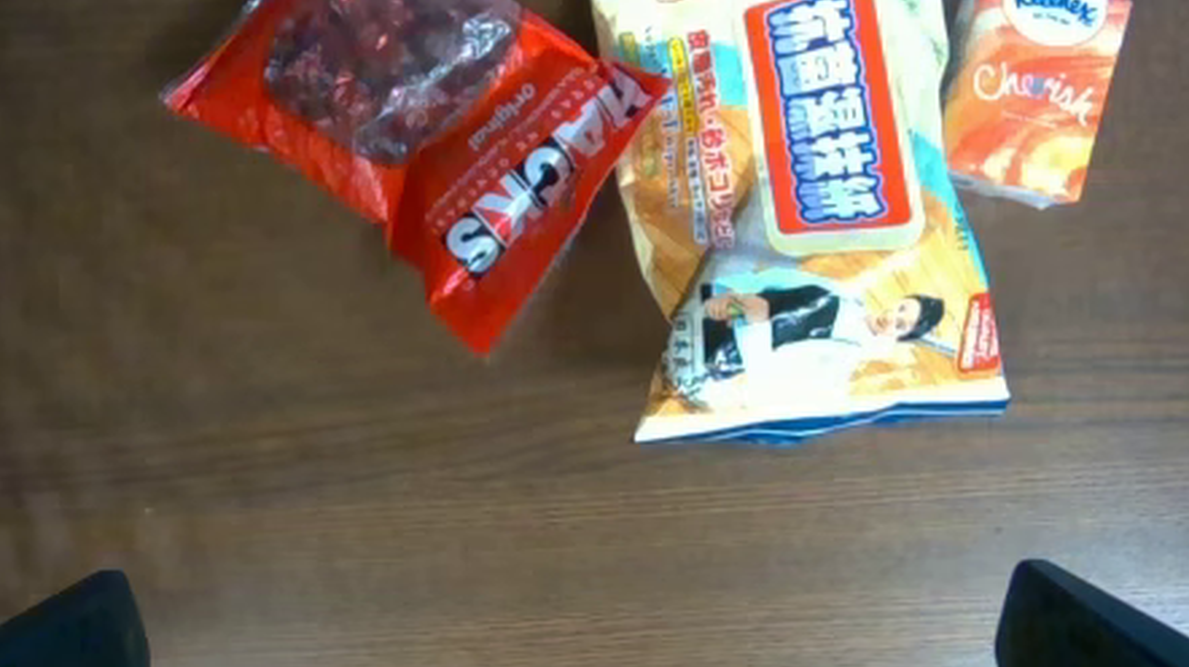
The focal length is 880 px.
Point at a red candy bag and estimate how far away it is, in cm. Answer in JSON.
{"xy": [420, 111], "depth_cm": 30.3}
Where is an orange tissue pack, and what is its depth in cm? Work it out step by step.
Pixel: (1037, 84)
Edges: (953, 66), (1103, 107)
Span in the image = √((1103 - 953)² + (107 - 66)²) = 156 px
True span ≈ 5.4 cm
Depth = focal length × true span / span in the image = 880 × 5.4 / 156 = 30.5 cm
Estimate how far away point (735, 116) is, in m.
0.297
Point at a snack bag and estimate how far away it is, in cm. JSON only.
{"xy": [808, 127], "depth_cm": 29.1}
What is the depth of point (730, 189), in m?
0.292
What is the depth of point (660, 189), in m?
0.300
